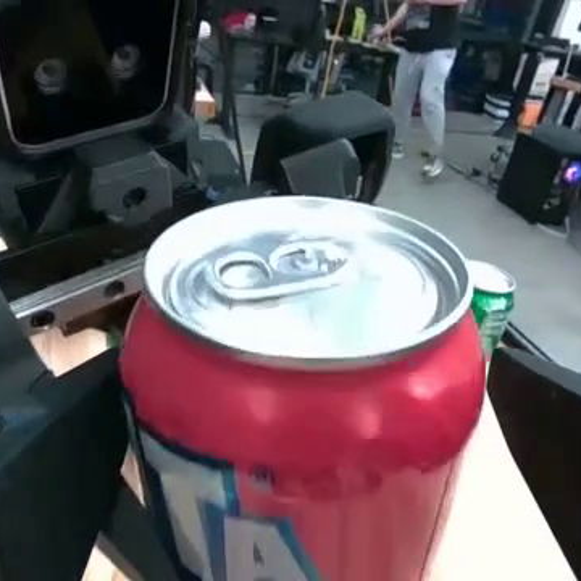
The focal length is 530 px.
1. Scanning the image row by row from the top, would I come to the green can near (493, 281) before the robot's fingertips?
yes
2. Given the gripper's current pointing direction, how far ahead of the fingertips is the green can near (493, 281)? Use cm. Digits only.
33.8
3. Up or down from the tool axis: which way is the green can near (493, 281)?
down
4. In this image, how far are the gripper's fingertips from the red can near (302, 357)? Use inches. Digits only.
1.7
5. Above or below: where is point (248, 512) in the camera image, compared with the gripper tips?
below
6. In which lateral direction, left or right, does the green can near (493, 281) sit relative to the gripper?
right
